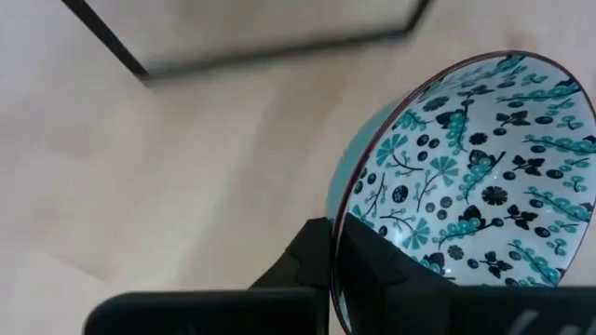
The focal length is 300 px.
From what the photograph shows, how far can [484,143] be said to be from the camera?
0.15m

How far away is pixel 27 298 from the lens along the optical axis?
0.20m

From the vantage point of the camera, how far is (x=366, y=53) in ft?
0.82

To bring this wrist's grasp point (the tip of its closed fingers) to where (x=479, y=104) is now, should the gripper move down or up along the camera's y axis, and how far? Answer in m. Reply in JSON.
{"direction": "up", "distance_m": 0.049}

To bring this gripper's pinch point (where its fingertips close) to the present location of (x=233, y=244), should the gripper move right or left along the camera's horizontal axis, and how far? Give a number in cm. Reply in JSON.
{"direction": "left", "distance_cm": 5.8}

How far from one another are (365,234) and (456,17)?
10.27 inches

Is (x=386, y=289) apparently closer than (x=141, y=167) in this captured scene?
Yes

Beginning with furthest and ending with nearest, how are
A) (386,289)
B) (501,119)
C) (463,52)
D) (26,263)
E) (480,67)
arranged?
(463,52) > (26,263) > (501,119) > (480,67) > (386,289)

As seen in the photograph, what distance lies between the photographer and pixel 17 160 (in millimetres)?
217

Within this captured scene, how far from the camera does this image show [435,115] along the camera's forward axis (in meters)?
0.14

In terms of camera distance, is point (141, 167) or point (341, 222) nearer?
point (341, 222)

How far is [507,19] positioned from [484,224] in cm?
21.1

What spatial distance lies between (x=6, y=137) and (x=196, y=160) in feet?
0.46

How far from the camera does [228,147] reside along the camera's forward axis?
22.7 cm

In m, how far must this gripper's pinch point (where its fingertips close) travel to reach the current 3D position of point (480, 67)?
0.08

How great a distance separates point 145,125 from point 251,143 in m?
0.08

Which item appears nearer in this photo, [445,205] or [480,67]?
[480,67]

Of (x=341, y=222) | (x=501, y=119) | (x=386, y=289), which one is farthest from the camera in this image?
(x=501, y=119)

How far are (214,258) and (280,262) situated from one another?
15.7 cm

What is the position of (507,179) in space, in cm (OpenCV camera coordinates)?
(10.6, 0.4, 15.3)

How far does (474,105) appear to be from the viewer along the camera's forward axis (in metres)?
0.14

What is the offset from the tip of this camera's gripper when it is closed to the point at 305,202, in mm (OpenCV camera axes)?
(-6, 4, 112)

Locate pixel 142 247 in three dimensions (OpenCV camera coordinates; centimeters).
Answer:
(-11.0, 5.4, 21.0)

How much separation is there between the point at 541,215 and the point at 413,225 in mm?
61

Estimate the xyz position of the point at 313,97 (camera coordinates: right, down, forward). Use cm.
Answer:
(1.0, -5.8, 23.9)

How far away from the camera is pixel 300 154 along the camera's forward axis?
229 mm

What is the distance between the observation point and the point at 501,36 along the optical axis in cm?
25.9
